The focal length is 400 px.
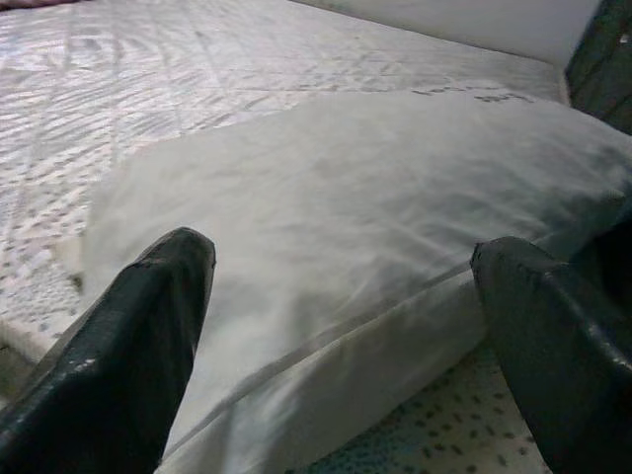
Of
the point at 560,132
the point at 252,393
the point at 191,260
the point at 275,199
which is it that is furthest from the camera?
the point at 560,132

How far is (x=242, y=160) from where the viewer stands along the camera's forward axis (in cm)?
29.7

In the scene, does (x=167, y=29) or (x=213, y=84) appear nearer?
(x=213, y=84)

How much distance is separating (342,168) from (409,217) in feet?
0.20

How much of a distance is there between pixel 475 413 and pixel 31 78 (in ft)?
2.73

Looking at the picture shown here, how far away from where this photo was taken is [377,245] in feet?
0.83

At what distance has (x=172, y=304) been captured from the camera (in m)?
0.07

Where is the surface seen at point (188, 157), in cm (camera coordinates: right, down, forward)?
(-9.9, -5.9, 31.3)

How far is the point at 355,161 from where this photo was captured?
0.29 meters

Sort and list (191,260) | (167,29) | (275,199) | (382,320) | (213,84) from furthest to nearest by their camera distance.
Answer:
(167,29)
(213,84)
(275,199)
(382,320)
(191,260)

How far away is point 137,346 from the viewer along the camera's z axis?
6.2cm

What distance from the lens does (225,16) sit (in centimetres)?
112.7

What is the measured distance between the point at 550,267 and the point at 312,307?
14.6 centimetres

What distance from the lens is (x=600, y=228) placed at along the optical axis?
0.40m

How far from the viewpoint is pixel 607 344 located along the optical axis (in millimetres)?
60

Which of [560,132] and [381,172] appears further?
[560,132]

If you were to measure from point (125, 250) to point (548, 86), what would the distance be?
1.06 metres

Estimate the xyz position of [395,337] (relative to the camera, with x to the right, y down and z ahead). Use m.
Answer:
(0.044, 0.058, 0.223)

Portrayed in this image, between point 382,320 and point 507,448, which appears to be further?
point 507,448

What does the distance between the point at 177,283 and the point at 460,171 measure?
27.3cm

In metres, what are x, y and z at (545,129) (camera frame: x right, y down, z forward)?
(0.212, -0.095, 0.369)

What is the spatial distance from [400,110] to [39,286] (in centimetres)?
36.6

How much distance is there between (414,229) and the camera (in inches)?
10.32
